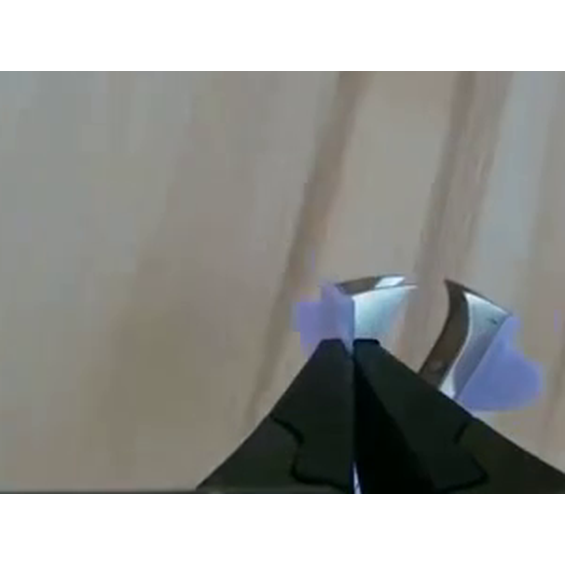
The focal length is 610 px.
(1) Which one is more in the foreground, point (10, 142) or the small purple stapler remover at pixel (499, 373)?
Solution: The small purple stapler remover at pixel (499, 373)
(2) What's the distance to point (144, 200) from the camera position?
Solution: 0.187 metres
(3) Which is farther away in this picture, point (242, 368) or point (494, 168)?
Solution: Point (494, 168)
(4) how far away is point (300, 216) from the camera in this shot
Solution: 0.201 metres
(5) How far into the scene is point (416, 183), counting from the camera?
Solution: 0.214 metres
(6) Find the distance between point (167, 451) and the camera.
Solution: 0.184 metres
